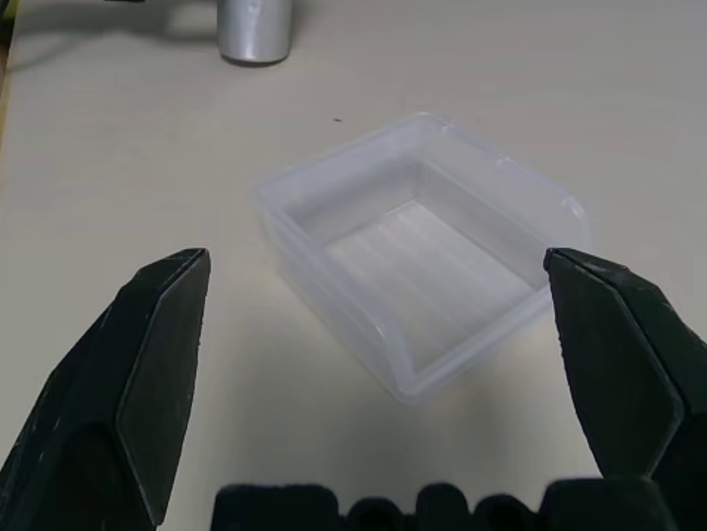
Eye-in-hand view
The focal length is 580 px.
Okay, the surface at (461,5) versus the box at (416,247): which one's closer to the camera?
the box at (416,247)
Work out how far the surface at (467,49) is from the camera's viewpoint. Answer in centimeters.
44.9 cm
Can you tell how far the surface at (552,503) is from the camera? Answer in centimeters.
6.2 cm
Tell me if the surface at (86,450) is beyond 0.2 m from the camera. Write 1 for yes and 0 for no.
0
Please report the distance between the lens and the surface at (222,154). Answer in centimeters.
34.0 cm
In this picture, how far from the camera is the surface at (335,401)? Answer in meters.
0.218 m
